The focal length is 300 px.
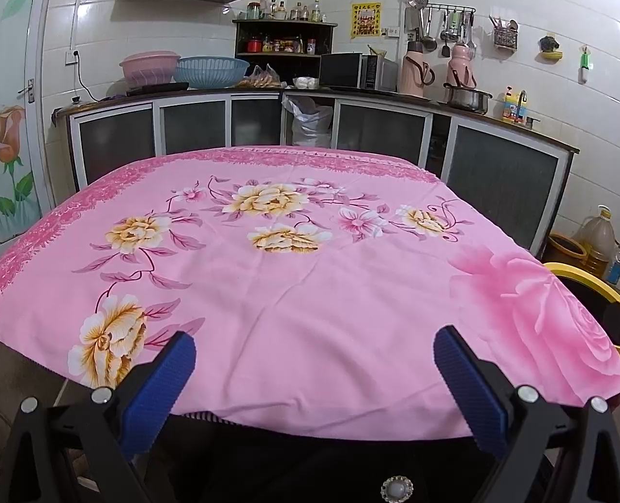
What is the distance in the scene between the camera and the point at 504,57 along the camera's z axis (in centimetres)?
127.7

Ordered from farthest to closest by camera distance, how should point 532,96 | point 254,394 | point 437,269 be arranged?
1. point 532,96
2. point 437,269
3. point 254,394

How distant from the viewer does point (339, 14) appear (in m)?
1.83

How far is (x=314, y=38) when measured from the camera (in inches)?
79.62

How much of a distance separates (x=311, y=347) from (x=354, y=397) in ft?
0.17

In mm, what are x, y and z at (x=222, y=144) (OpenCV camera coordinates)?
(-528, -644, 1668)

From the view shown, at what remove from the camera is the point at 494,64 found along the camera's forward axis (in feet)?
4.40

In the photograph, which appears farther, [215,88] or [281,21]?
[281,21]

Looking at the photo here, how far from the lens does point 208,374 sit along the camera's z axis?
0.600 feet

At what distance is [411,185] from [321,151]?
1.036ft

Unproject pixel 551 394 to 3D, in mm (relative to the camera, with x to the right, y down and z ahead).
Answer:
(206, 124, 170)

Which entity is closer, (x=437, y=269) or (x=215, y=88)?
(x=437, y=269)

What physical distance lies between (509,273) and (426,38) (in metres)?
1.95

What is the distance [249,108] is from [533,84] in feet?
6.03

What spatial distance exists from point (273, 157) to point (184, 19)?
5.980 feet

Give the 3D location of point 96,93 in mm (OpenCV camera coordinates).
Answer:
(-1334, -975, 1303)

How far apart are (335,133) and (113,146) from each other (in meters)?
1.26

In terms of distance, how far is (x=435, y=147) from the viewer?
1374 millimetres

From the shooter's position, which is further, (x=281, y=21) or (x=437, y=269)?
(x=281, y=21)

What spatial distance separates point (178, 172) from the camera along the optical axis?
57.7cm

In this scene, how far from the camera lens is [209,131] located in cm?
155.5

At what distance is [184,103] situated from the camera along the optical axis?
134.2 cm

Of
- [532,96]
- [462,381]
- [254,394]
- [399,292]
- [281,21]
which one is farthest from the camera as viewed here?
[281,21]
